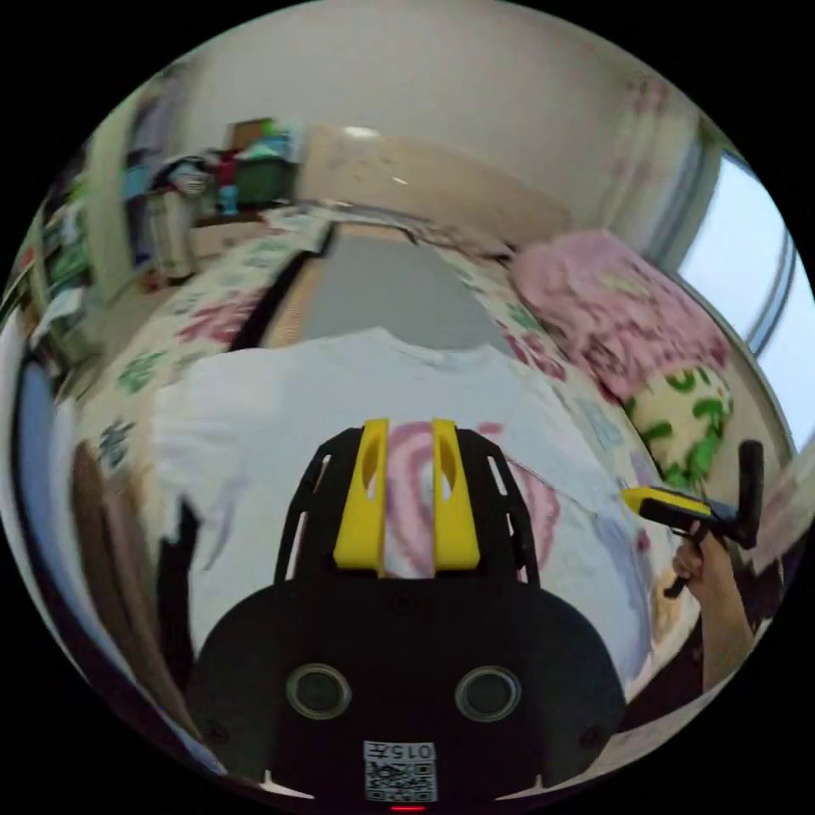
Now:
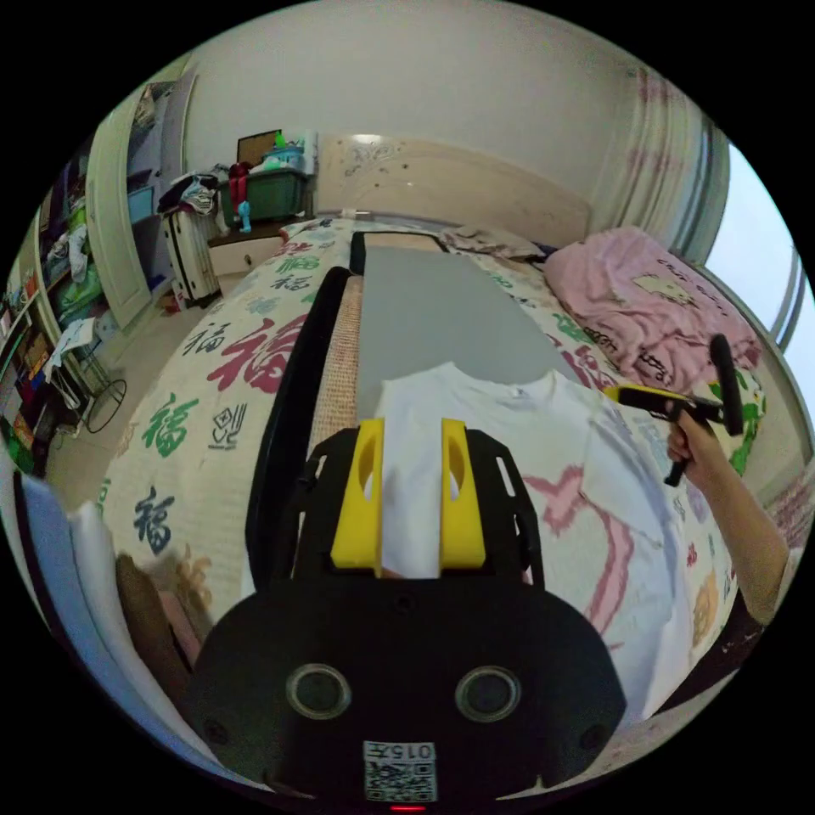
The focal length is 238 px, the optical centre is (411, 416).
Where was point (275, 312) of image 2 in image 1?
[241, 285]
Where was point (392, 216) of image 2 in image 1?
[369, 209]
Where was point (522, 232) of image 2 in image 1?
[494, 231]
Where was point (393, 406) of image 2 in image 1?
[324, 358]
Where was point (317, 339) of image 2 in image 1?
[270, 305]
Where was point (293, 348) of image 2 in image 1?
[249, 311]
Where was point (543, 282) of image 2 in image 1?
[507, 278]
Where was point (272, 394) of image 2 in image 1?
[224, 344]
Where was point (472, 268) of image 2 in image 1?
[434, 259]
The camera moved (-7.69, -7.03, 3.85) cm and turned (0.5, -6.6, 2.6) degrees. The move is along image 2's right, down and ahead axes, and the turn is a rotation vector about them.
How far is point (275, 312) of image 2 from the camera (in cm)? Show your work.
In image 1: (241, 285)
Lens distortion: too large to triangulate
Depth by eye ≈ 48.1 cm
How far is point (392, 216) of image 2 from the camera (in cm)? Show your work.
In image 1: (369, 209)
Lens distortion: too large to triangulate
Depth by eye ≈ 135.5 cm
